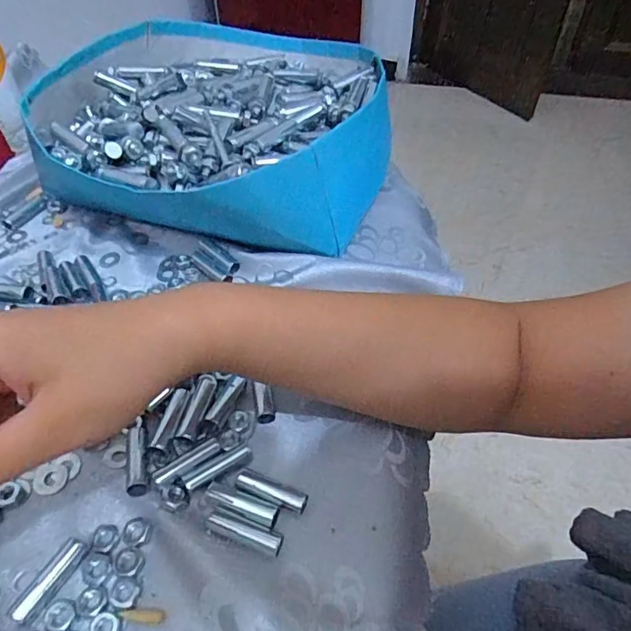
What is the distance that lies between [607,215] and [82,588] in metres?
1.98

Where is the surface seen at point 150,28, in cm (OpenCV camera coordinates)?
(-16.7, -29.1, 51.0)

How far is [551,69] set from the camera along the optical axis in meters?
2.13

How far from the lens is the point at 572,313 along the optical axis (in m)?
0.30

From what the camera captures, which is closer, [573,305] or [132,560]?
[132,560]

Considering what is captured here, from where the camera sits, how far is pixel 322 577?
0.804 ft

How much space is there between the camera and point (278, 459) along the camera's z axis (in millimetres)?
287

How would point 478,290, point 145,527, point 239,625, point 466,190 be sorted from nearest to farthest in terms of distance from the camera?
1. point 239,625
2. point 145,527
3. point 478,290
4. point 466,190

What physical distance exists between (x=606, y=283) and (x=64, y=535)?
1.72 metres

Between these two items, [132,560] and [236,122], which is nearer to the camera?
[132,560]

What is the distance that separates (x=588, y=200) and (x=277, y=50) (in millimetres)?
1698

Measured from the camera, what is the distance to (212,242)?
0.40 metres

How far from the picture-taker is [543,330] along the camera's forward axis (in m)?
0.29

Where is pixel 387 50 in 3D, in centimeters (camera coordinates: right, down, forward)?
(33.1, -122.8, 233.3)

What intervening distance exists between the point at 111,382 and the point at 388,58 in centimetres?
257.9

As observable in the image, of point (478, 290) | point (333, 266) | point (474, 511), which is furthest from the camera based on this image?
point (478, 290)

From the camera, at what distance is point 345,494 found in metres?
0.28

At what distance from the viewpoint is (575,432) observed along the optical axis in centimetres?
29.0

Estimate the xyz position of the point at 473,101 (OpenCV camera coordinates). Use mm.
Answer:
(714, -968, 2281)

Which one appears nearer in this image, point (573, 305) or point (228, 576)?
point (228, 576)

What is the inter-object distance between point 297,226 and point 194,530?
213 millimetres

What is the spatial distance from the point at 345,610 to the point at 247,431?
10.8 centimetres

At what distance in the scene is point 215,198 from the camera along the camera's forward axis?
340 mm
